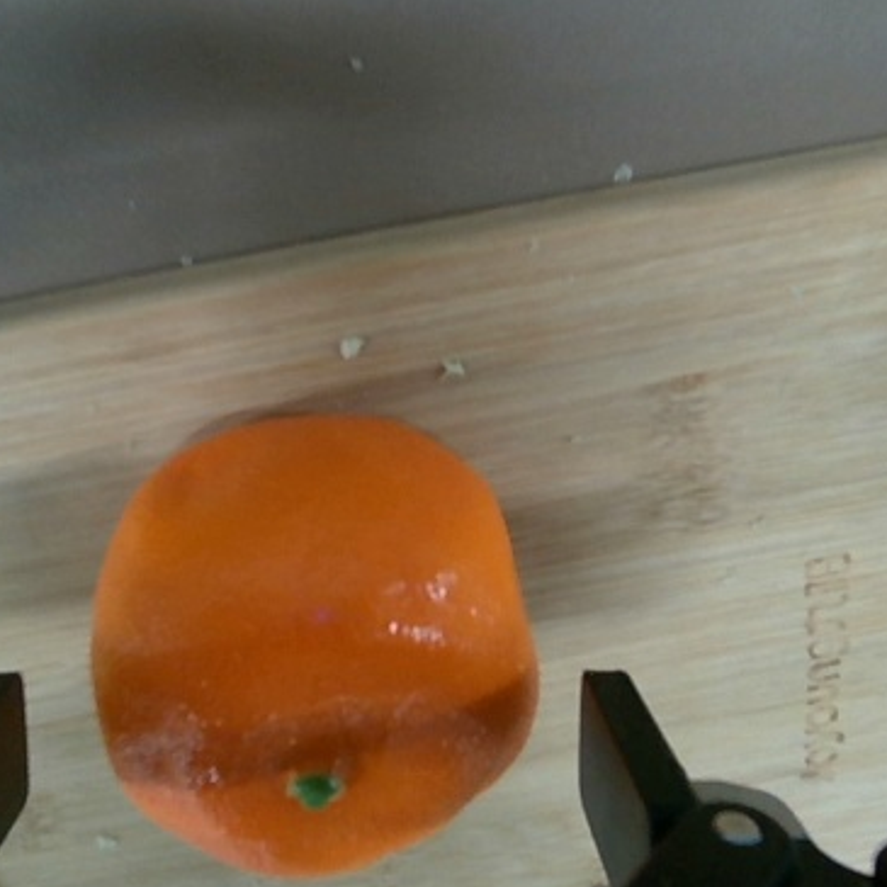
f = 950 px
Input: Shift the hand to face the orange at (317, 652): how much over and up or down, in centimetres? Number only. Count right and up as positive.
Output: [0.4, 2.1]
